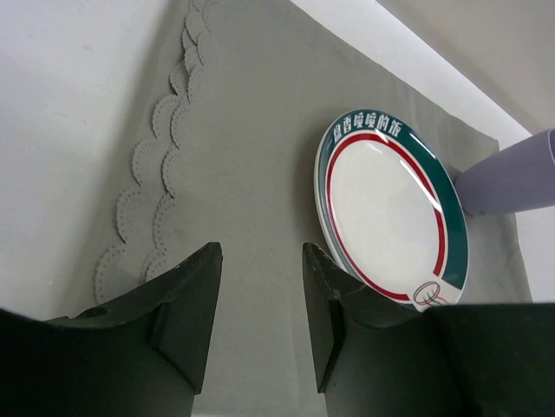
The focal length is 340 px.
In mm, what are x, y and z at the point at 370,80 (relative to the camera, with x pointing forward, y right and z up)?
(360, 97, 142)

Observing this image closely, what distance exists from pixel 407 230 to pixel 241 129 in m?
0.186

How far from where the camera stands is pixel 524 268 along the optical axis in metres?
0.423

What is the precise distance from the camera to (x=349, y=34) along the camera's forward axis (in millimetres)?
390

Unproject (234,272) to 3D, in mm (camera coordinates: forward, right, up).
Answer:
(221, -29, -38)

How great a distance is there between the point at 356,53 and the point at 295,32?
0.263 feet

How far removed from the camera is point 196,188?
21.8 cm

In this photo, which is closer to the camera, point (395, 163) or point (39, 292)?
point (39, 292)

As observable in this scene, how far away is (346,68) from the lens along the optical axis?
1.128 feet

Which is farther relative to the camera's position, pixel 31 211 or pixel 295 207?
pixel 295 207

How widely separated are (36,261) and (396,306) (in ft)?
0.584

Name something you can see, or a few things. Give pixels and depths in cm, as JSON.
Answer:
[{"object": "plate", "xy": [390, 208], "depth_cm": 32.4}]

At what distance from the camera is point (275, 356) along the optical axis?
0.220m

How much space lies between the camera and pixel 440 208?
1.177ft

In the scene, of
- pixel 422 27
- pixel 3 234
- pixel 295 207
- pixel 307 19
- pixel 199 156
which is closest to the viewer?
pixel 3 234

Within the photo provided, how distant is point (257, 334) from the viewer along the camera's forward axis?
21.8 centimetres

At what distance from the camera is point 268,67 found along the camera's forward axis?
28.5 centimetres

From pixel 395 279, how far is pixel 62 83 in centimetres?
28.6
